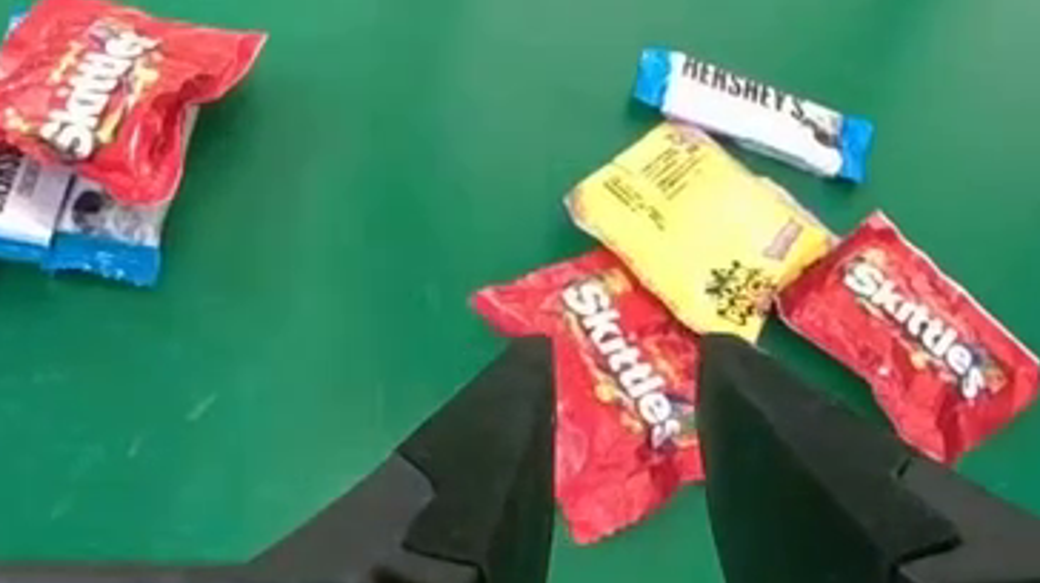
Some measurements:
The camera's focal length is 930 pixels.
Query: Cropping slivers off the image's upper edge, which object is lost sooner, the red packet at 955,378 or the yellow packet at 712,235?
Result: The yellow packet
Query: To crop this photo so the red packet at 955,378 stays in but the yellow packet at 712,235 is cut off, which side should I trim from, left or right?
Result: Left
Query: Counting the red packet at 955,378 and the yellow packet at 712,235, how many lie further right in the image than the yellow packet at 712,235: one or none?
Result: One
